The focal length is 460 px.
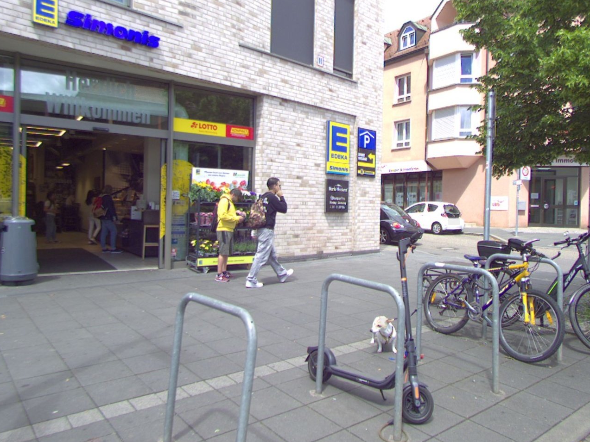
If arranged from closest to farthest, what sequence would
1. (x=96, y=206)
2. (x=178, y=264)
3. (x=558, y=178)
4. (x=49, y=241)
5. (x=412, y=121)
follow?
(x=178, y=264) → (x=96, y=206) → (x=49, y=241) → (x=558, y=178) → (x=412, y=121)

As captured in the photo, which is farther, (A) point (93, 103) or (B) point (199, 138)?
(B) point (199, 138)

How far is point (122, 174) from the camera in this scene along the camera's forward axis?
643 inches

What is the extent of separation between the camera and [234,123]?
989cm

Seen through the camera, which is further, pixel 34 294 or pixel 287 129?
pixel 287 129

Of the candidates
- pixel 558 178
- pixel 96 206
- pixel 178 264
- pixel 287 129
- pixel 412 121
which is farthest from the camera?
pixel 412 121

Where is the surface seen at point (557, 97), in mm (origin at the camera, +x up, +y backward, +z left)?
(1501, -5728, -3318)

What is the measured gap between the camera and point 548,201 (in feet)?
81.6

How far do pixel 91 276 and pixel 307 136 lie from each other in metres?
5.56

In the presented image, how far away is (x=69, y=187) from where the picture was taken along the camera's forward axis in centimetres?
2165

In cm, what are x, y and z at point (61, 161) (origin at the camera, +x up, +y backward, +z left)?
(241, -1956, 989)

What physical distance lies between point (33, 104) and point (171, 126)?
7.98 feet

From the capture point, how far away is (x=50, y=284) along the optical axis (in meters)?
7.26

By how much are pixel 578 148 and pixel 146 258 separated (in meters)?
8.83

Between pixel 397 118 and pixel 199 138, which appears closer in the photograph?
pixel 199 138

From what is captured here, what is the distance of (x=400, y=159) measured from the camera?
28.3m

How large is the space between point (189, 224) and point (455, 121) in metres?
18.8

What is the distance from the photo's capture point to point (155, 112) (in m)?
9.16

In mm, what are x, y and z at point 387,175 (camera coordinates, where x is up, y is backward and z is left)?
(2894, -30317, -6138)

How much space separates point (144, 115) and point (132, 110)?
0.23 m

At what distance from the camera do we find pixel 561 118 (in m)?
6.14

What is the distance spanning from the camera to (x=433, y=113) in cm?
2582

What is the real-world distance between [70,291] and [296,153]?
224 inches
